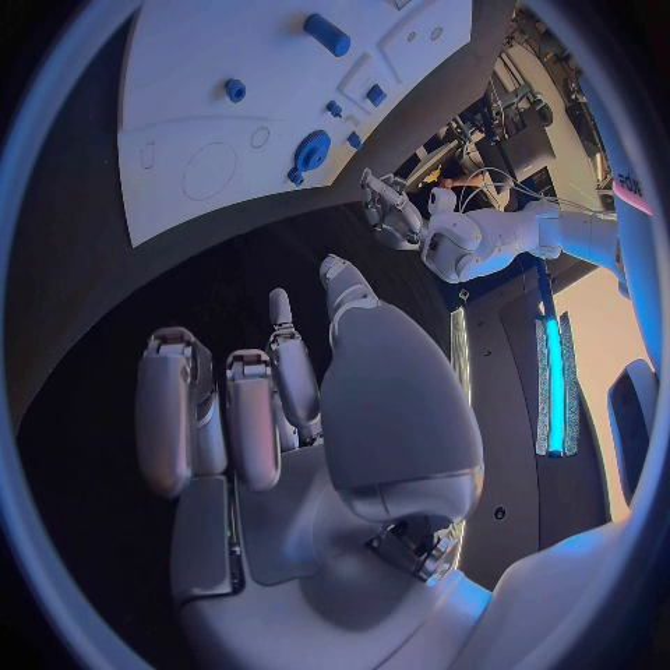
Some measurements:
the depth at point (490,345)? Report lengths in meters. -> 1.608 meters
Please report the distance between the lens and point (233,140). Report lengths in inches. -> 5.2 inches
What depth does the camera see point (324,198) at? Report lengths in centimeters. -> 44.5 centimeters
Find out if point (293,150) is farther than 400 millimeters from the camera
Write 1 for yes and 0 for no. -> 0
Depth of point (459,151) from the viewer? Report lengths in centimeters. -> 100.0 centimeters
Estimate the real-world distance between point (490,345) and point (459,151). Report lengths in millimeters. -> 1578 millimeters
